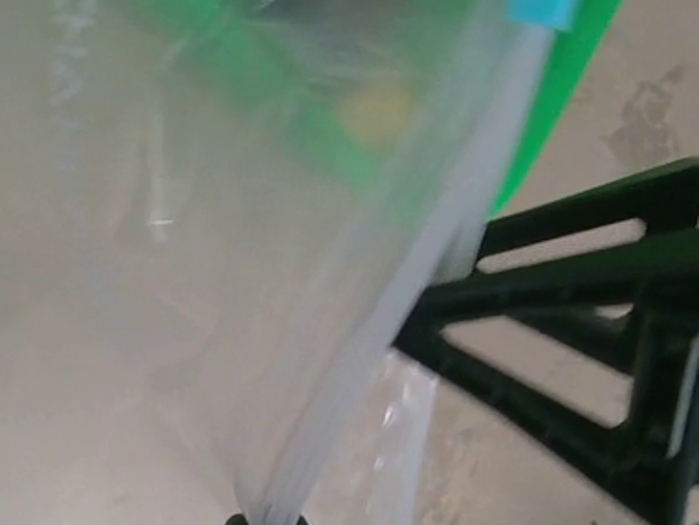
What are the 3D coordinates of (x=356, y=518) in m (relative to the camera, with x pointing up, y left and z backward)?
(-0.158, -0.004, -0.438)

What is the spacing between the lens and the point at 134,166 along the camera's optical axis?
0.342 m

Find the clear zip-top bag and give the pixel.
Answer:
(98,232)

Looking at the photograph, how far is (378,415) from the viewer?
0.445 meters

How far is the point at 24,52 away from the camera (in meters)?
0.310

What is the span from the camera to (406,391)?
0.457 m

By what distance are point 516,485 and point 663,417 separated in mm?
395

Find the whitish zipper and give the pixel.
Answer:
(417, 278)

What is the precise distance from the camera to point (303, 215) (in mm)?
367

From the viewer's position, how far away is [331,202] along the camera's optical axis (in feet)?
1.196

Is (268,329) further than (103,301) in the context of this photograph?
Yes

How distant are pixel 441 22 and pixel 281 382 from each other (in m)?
0.194

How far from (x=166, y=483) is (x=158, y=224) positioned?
134mm

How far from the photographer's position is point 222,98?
1.180ft

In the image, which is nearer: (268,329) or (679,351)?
(679,351)

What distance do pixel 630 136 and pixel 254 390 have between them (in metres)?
0.379

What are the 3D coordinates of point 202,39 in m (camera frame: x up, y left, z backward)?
(0.111, 0.073, -0.355)

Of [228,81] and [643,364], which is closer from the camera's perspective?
[643,364]

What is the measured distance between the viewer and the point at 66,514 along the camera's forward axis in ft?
1.072
